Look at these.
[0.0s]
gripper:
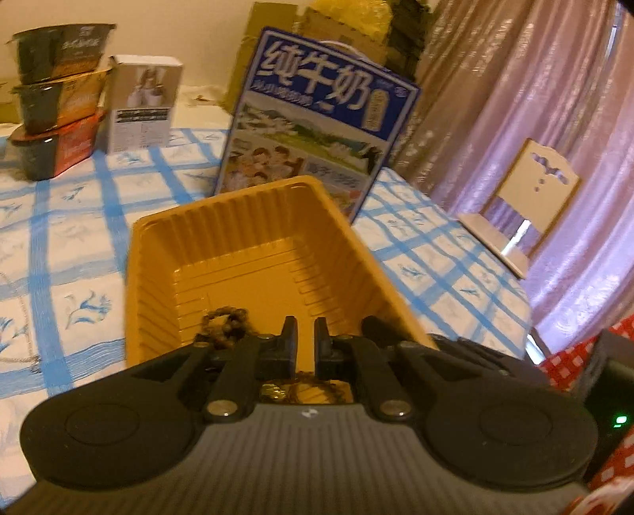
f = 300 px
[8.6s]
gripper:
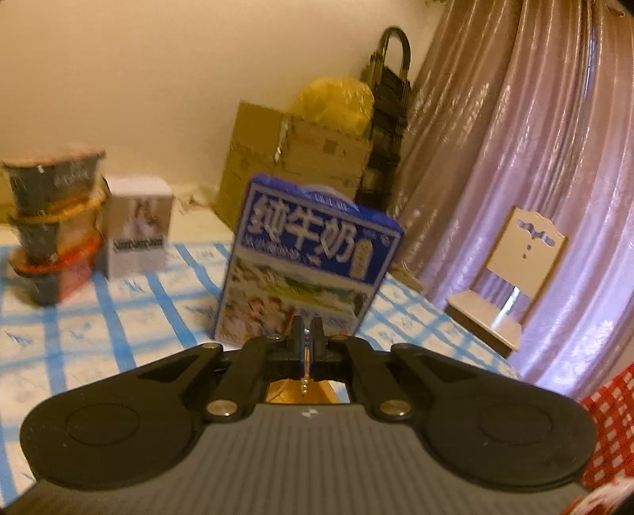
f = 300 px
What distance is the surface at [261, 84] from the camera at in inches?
Around 43.9 inches
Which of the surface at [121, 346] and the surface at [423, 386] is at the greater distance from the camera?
The surface at [121, 346]
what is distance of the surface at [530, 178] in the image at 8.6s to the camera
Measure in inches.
Around 48.6 inches
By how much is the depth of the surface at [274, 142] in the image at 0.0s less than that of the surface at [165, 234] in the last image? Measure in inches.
6.1 inches
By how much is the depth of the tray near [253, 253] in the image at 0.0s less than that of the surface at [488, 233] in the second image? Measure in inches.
42.4 inches
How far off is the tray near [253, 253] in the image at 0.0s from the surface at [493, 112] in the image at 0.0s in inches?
Around 62.9 inches
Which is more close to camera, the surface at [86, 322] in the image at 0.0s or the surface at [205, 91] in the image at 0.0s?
The surface at [86, 322] in the image at 0.0s
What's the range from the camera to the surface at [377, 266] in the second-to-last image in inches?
Around 10.2 inches
